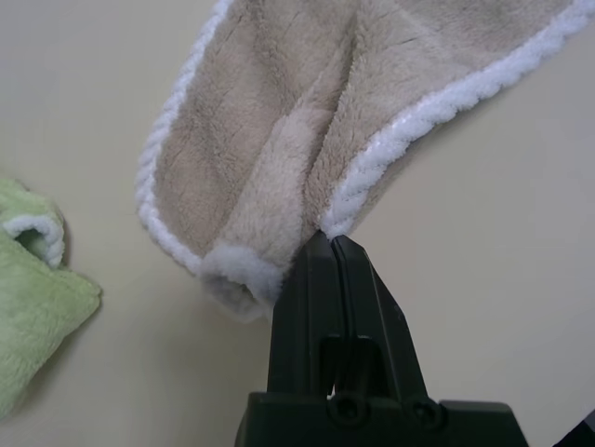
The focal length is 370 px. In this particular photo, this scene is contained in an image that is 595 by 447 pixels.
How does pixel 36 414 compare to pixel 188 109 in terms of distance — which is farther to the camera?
pixel 36 414

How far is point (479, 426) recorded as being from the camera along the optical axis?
0.061 metres

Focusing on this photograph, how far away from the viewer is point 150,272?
0.620ft

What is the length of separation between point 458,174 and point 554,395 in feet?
0.331

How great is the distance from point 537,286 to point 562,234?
0.023 meters

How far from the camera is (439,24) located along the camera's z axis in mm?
128

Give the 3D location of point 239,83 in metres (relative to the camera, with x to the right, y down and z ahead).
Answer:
(-0.026, -0.063, 0.163)

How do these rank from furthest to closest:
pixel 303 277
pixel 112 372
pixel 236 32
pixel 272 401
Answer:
1. pixel 112 372
2. pixel 236 32
3. pixel 303 277
4. pixel 272 401

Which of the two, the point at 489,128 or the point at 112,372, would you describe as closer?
the point at 489,128

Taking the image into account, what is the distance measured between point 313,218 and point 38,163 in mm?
162

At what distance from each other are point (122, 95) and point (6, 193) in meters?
0.076

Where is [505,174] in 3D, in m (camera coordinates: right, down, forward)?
(0.083, -0.020, 0.146)

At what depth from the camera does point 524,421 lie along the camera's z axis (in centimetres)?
15.7

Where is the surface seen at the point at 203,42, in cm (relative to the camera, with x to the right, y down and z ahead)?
(-4.2, -8.1, 16.2)

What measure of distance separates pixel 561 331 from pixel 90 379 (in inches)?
9.47

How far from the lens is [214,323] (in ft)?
0.603

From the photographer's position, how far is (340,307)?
3.43 inches

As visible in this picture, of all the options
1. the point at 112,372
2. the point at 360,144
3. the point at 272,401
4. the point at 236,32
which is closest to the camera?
the point at 272,401

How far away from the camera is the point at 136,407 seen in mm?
206

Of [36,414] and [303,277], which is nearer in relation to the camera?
[303,277]

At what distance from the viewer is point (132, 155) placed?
180mm

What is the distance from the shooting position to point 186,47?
0.166 meters

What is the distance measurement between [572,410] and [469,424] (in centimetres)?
13.2
